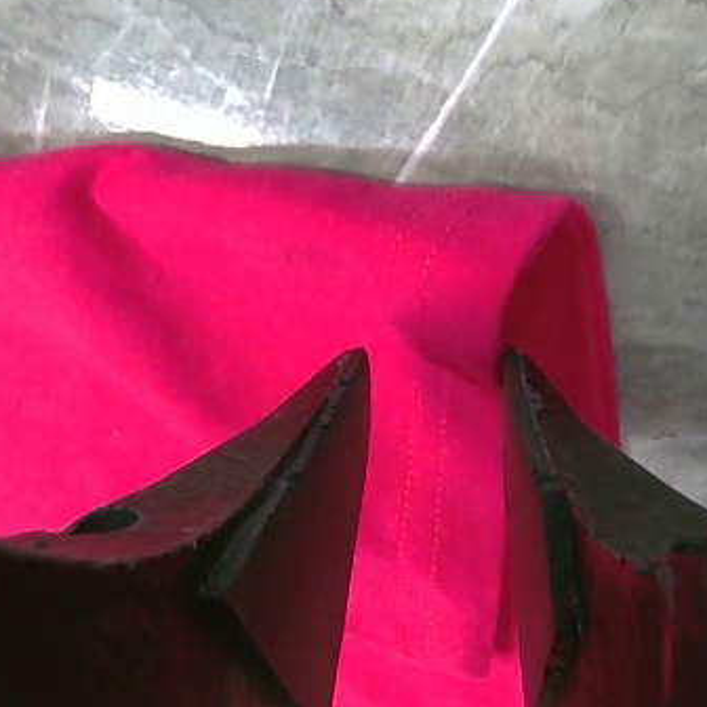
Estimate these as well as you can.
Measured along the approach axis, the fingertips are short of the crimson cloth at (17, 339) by 2.7 centimetres.
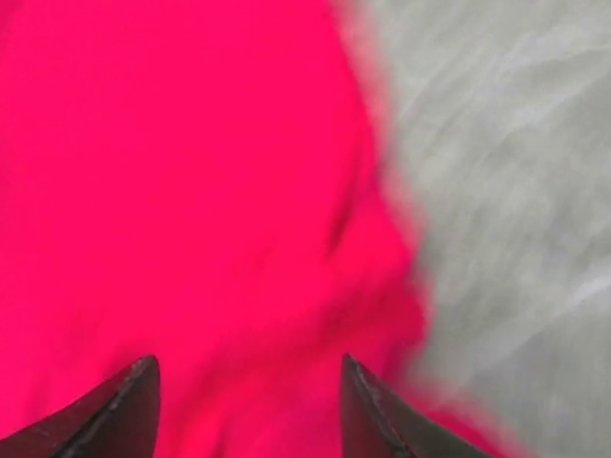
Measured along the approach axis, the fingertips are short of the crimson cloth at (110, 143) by 14.8 centimetres.
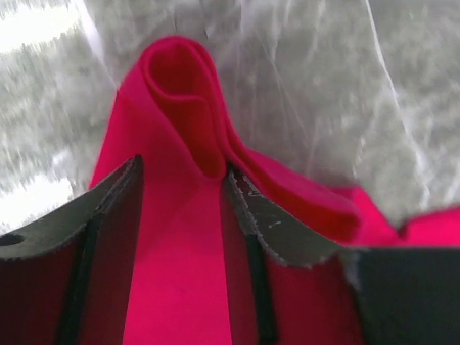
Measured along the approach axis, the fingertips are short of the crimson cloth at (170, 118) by 1.7 centimetres.
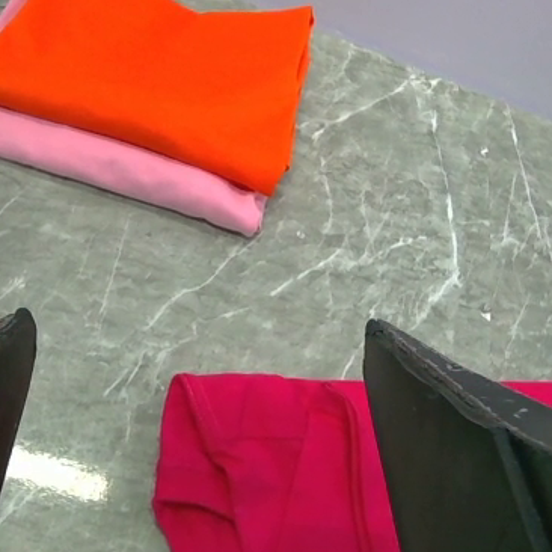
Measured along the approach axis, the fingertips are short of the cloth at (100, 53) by 35.8 centimetres.
